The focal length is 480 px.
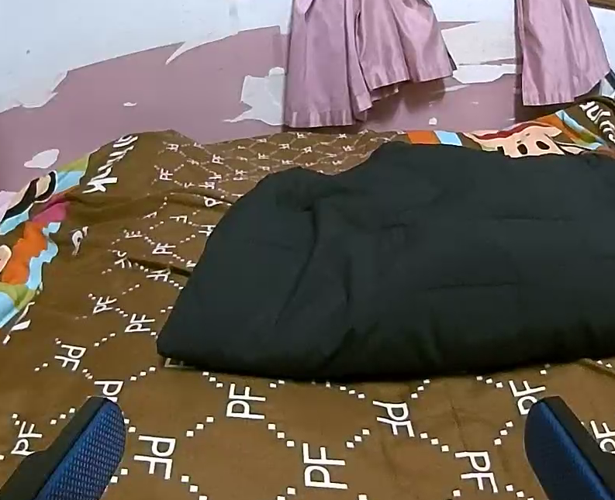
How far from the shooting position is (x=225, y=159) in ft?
3.38

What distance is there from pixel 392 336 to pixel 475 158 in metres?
0.24

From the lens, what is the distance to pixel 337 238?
0.37m

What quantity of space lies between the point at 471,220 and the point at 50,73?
1298 millimetres

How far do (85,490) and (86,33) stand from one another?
1385 mm

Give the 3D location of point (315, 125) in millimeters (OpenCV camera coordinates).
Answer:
(20, -342, 1281)

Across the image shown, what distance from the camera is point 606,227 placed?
347 millimetres

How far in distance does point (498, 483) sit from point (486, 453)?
0.91 inches

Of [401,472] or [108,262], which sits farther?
[108,262]

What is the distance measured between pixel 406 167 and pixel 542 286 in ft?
0.61

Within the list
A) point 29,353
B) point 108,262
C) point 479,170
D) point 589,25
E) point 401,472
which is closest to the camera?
point 401,472

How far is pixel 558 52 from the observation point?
1236mm

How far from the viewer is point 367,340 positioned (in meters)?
0.31

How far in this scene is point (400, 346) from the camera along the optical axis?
1.026ft

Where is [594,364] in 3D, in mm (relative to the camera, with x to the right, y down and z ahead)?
(220, 87, 309)

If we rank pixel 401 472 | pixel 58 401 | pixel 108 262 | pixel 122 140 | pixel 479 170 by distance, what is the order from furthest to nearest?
pixel 122 140, pixel 108 262, pixel 479 170, pixel 58 401, pixel 401 472

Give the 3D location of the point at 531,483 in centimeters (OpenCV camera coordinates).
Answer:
(14.7, 15.3, 26.1)

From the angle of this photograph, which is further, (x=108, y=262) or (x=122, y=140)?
(x=122, y=140)

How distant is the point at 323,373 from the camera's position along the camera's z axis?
327 mm

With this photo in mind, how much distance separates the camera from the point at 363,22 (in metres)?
1.16

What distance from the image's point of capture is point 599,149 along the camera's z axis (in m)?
1.04

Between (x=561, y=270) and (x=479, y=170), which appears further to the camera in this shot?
(x=479, y=170)

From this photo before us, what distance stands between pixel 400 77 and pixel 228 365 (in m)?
1.09
